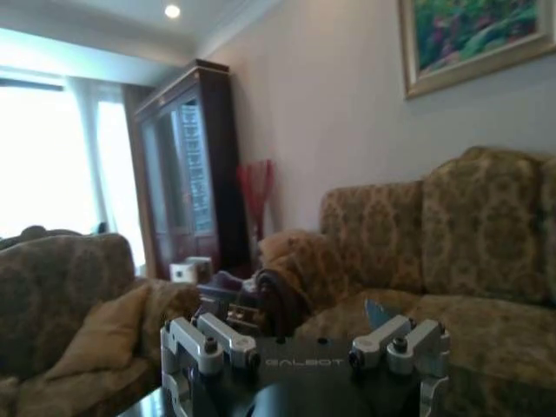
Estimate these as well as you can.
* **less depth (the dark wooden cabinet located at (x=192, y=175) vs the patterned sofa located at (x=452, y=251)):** patterned sofa
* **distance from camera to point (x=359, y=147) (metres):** 2.24
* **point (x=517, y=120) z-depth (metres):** 1.59
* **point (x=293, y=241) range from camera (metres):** 1.76
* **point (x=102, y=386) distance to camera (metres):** 1.32
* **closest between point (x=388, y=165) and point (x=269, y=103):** point (x=388, y=165)
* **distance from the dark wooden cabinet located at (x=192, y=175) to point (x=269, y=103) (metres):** 1.03
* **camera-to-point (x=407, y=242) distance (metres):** 1.75
